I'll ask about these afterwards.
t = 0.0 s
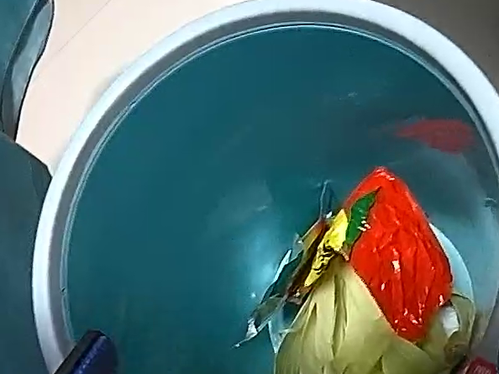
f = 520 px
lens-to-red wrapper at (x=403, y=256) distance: 311 mm
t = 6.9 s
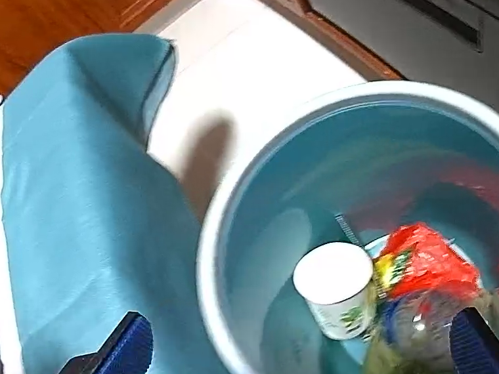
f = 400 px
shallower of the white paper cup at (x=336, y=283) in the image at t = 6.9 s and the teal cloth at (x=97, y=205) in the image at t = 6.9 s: the teal cloth
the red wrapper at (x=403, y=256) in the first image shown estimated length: 95 mm
